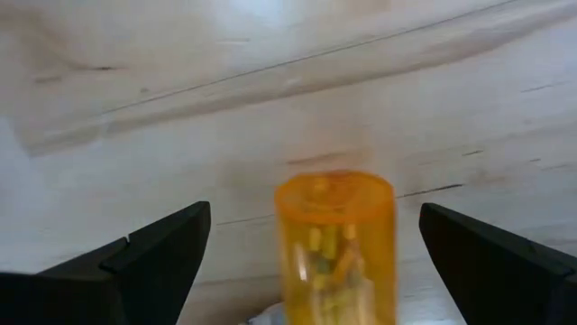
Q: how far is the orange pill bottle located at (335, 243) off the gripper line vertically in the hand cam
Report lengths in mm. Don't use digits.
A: down by eleven millimetres
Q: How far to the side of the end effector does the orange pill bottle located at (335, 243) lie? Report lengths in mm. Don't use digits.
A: right by seven millimetres
